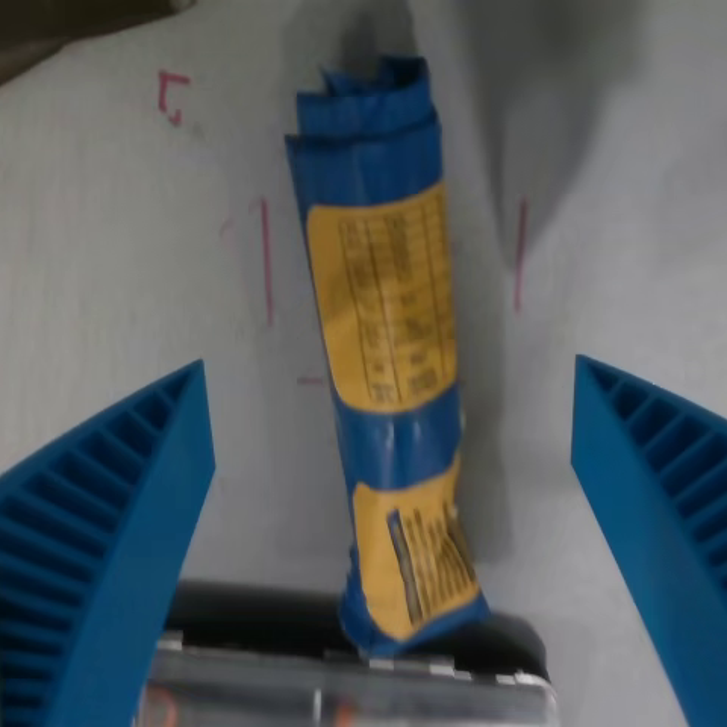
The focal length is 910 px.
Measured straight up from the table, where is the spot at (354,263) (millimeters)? 33 millimetres
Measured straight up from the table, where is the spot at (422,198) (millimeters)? 34 millimetres
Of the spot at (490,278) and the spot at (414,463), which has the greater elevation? the spot at (414,463)
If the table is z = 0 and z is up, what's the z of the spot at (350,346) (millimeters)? 32 millimetres
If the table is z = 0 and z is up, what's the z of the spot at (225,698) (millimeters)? 20 millimetres
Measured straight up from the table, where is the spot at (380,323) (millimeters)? 34 millimetres
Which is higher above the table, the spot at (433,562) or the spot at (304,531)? the spot at (433,562)
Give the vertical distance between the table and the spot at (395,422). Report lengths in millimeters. 34 millimetres
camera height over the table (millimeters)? 226 millimetres
